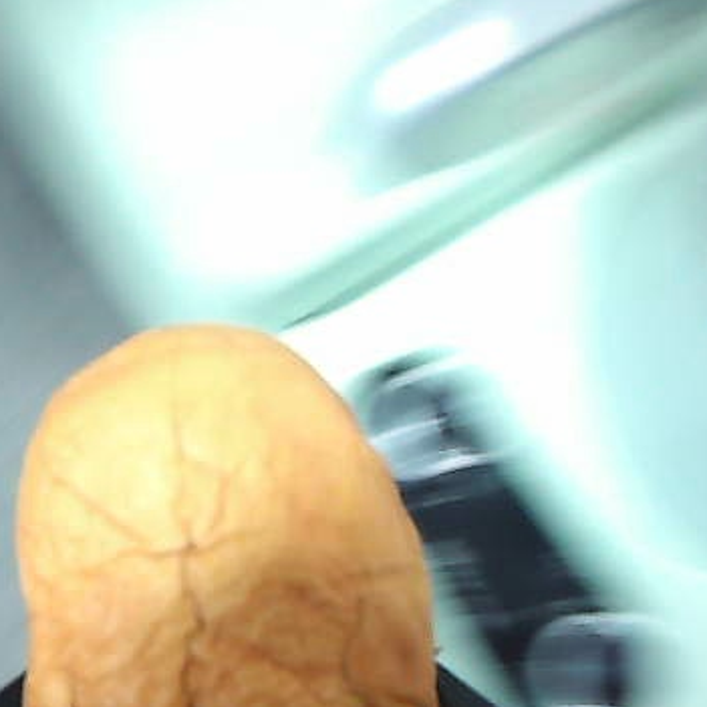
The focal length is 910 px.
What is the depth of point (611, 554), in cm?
27.0
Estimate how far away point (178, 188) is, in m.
0.24
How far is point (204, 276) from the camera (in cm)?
24.6
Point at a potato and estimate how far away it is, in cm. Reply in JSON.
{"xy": [234, 699], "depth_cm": 9.6}
